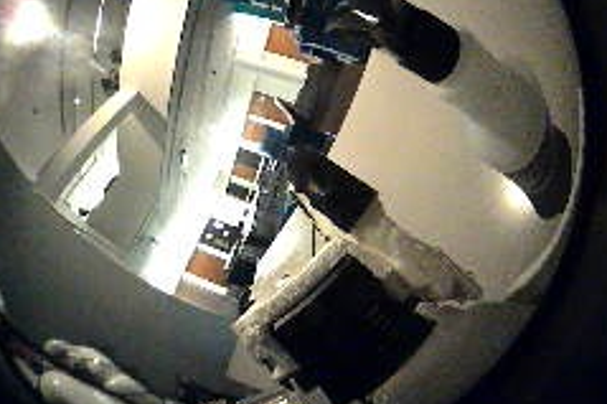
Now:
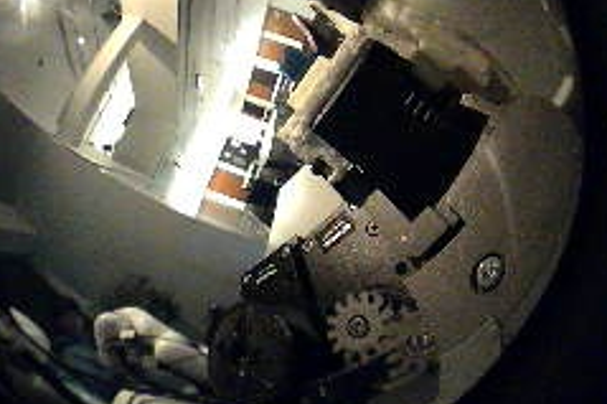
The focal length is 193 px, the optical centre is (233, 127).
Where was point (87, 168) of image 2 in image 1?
[63, 228]
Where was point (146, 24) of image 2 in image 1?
[140, 96]
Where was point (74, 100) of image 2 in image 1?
[60, 157]
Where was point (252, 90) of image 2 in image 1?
[237, 171]
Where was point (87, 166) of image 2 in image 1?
[63, 225]
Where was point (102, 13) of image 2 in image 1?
[102, 79]
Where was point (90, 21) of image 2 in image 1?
[88, 84]
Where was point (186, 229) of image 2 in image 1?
[160, 307]
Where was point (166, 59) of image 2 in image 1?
[154, 134]
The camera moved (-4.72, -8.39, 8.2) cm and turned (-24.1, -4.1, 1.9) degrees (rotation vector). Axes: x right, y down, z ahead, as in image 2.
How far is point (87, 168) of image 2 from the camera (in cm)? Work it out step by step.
Same point in image 1: (63, 228)
Lens distortion: too large to triangulate
Depth by eye: about 227.0 cm
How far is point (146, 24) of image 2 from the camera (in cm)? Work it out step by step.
Same point in image 1: (140, 96)
Lens distortion: too large to triangulate
Depth by eye: about 338.6 cm
